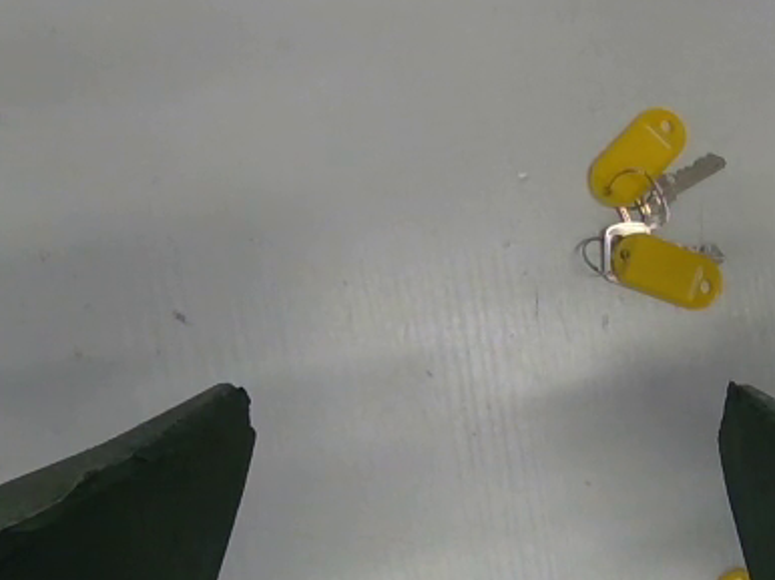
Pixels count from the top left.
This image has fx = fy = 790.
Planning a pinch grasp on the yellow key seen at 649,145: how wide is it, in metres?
0.022 metres

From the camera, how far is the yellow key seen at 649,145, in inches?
12.4 inches

